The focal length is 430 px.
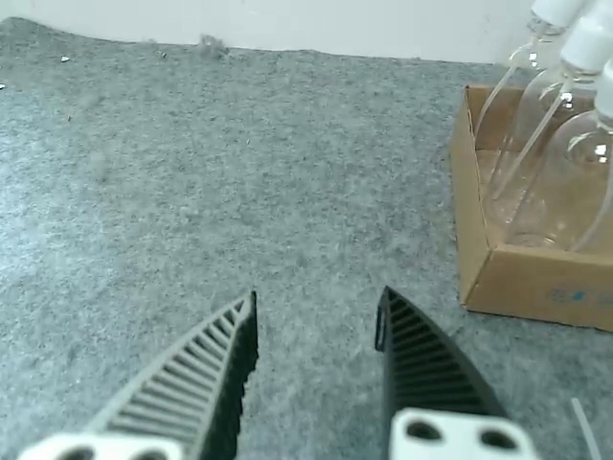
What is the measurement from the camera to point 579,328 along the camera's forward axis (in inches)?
9.40

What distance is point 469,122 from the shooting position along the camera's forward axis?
30.5cm

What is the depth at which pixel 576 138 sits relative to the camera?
0.673ft

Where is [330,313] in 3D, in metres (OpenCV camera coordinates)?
(0.015, 0.048, 0.257)

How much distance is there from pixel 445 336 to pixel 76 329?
23.3cm

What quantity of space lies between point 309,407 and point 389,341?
5.18 inches

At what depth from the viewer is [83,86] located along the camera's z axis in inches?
17.92

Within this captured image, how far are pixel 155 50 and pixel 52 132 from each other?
0.171 m

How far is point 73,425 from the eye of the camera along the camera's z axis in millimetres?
222

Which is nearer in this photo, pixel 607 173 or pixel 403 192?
pixel 607 173

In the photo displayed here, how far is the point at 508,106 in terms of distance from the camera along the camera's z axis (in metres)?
0.315

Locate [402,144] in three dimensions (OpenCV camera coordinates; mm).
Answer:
(83, -75, 366)

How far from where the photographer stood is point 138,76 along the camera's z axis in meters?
0.465

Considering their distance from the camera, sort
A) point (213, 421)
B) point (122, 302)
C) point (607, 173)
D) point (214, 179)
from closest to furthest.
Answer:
point (213, 421) → point (607, 173) → point (122, 302) → point (214, 179)

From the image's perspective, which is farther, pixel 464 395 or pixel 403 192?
pixel 403 192

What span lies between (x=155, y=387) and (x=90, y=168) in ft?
1.061

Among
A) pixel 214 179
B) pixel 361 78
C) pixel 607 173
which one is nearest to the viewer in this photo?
pixel 607 173

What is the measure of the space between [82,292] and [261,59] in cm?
31.9

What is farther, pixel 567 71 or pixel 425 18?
pixel 425 18

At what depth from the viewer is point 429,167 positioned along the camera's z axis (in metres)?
0.344

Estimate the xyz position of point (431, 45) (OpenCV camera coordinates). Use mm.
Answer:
(132, -195, 452)

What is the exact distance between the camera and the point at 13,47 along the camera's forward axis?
1.731ft

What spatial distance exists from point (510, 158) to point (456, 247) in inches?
3.36
